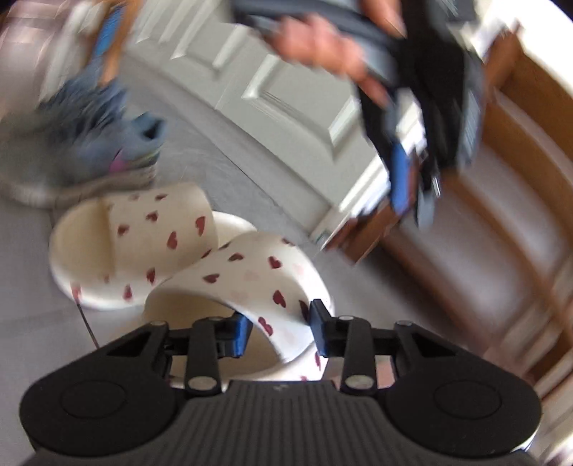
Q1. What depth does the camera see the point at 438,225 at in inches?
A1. 27.4 in, roughly.

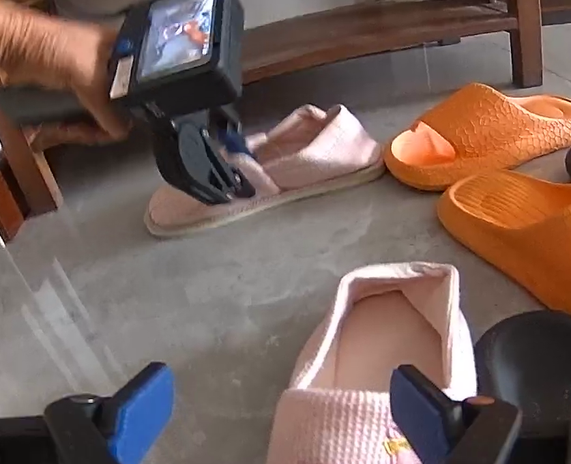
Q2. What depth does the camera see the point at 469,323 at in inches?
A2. 12.3 in, roughly.

